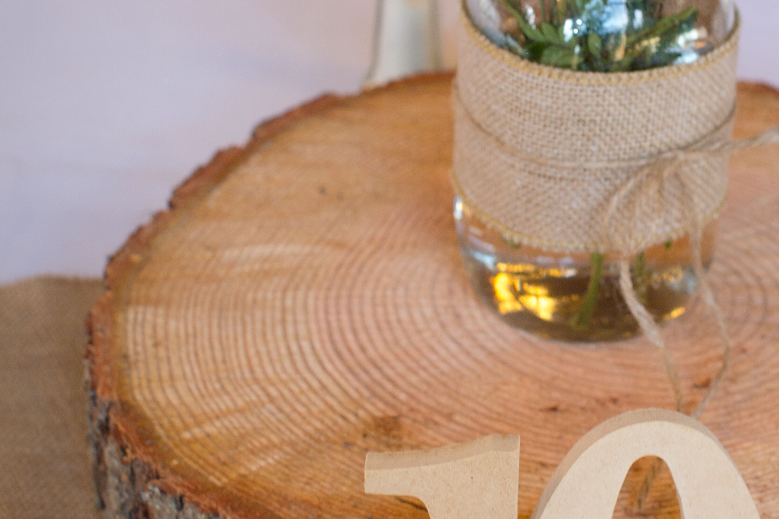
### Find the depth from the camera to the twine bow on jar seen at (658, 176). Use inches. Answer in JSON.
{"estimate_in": 32.8}

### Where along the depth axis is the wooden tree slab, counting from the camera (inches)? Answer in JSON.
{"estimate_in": 34.0}

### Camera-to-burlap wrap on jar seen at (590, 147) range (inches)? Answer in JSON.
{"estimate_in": 32.4}

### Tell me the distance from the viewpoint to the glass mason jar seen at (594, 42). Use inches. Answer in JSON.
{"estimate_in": 32.4}

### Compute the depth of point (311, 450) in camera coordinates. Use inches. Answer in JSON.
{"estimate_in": 32.3}

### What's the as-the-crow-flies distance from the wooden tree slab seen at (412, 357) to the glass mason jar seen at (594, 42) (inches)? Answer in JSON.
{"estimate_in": 5.2}

